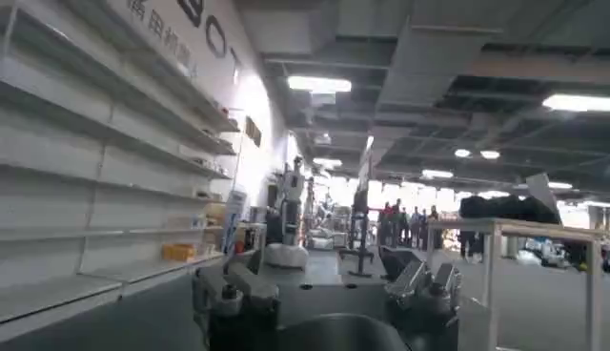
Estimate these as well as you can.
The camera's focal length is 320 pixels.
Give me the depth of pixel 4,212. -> 1.55m
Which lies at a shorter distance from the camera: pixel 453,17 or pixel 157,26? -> pixel 157,26
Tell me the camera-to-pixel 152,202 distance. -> 2.76m
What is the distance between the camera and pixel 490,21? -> 3.72m
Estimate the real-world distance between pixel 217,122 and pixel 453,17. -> 3.11m
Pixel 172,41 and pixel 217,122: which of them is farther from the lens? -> pixel 217,122
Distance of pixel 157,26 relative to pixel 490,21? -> 3.66m
